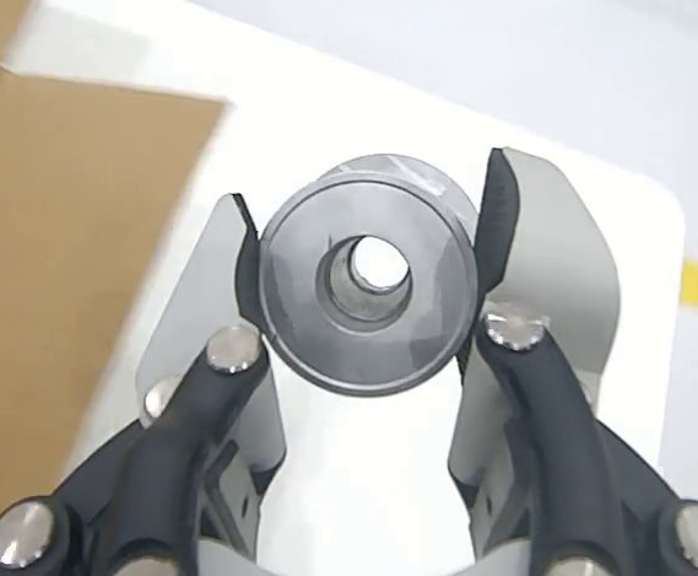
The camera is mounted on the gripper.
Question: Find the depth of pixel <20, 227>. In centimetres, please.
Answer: I'd estimate 22.8 cm.

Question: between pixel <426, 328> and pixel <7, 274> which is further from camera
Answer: Probably pixel <7, 274>.

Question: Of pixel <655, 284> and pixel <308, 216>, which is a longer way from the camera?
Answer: Pixel <655, 284> is the more distant one.

